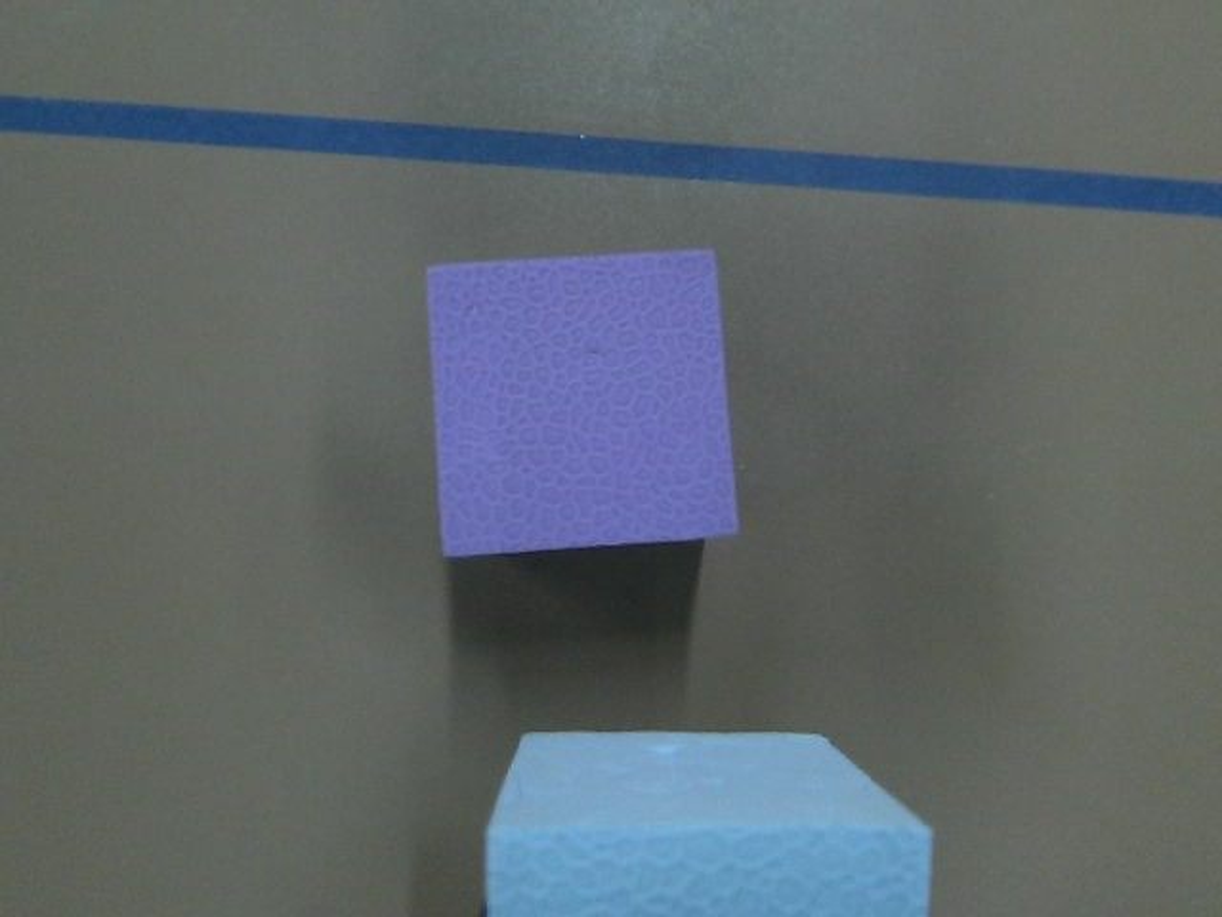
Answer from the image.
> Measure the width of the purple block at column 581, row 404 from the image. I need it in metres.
About 0.060 metres.
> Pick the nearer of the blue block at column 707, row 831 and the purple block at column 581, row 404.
The blue block, I think.
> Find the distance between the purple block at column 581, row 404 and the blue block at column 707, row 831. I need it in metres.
Around 0.088 metres, point to point.
